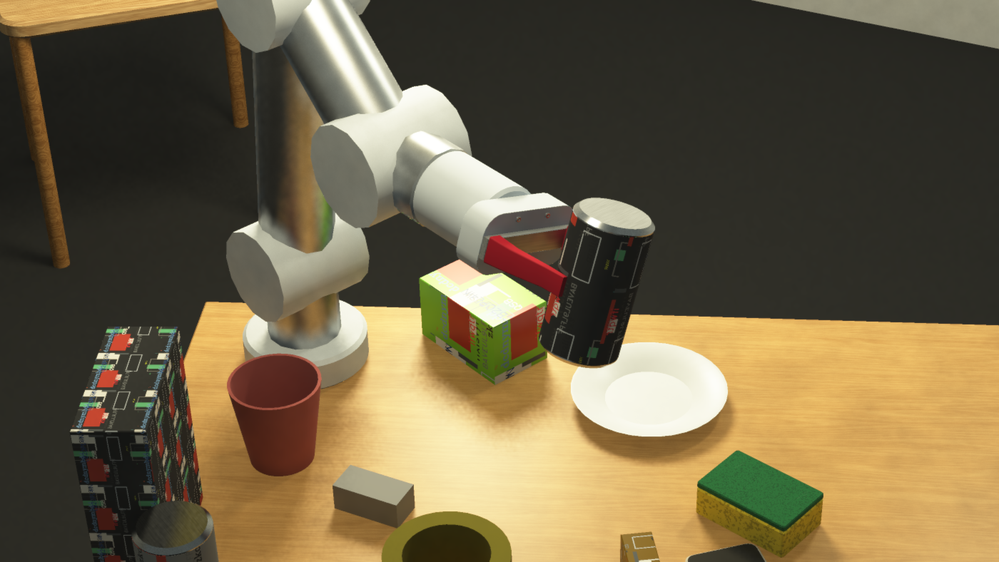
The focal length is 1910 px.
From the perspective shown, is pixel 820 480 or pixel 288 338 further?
pixel 288 338

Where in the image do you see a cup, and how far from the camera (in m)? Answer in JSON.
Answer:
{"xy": [277, 428], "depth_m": 1.744}

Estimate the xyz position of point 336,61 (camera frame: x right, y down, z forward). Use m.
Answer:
(-0.140, -0.188, 1.641)

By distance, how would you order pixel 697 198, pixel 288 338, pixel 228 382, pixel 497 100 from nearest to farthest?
pixel 228 382, pixel 288 338, pixel 697 198, pixel 497 100

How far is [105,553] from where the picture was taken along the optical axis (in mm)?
1609

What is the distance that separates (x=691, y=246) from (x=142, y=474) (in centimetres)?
180.6

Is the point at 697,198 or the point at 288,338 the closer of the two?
the point at 288,338

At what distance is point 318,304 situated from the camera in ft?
6.144

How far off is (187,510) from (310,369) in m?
0.259

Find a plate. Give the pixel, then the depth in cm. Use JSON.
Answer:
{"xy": [651, 391], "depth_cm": 187.6}

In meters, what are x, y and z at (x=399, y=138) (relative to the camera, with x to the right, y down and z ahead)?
(-0.084, -0.121, 1.621)

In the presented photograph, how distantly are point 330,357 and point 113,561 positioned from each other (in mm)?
352

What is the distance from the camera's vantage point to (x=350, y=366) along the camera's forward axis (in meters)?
1.901

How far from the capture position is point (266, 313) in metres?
1.861

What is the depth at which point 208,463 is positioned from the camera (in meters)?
1.805

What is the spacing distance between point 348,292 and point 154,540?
5.341 ft

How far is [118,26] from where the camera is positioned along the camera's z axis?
13.121ft

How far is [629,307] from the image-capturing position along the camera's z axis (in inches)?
59.14

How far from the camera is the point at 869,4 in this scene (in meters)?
3.906
